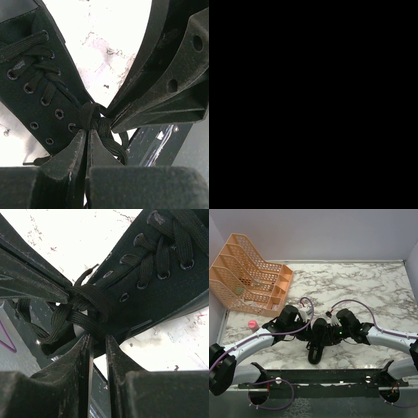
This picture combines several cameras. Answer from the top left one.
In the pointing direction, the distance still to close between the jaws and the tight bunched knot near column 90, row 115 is 1.4 cm.
